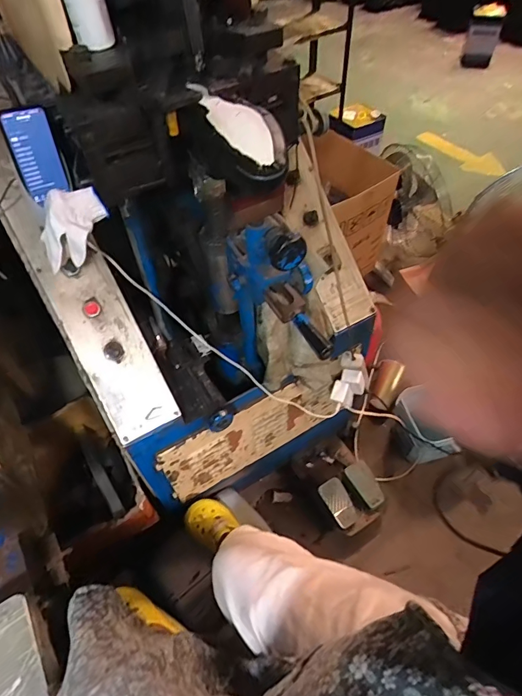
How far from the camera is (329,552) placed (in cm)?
128.9

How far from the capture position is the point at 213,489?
119.1cm

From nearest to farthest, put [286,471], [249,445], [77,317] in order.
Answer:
[77,317]
[249,445]
[286,471]

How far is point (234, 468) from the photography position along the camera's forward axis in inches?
45.95

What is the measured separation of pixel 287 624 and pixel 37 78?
967mm

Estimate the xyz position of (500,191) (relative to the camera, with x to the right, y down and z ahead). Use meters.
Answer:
(0.776, -0.506, 1.356)

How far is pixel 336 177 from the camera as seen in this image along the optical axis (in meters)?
1.526

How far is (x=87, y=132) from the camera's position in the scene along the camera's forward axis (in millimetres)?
563

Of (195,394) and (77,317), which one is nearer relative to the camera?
(77,317)

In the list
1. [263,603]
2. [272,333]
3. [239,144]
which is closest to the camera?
[239,144]

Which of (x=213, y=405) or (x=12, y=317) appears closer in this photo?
(x=213, y=405)

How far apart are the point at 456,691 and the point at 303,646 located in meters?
0.342

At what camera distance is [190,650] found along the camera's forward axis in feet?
1.907

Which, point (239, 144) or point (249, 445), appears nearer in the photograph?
point (239, 144)

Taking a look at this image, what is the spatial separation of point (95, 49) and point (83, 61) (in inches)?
1.93

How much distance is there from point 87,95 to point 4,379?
22.90 inches

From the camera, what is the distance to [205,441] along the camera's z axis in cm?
97.1

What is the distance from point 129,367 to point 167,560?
0.590m

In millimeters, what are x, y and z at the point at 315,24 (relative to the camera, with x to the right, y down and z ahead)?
(213, -1262, 1636)

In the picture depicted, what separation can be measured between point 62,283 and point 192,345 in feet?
1.031

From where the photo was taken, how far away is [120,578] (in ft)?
3.235

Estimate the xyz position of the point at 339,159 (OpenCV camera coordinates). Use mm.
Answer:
(272, -655, 1456)

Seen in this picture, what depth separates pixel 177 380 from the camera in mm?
968
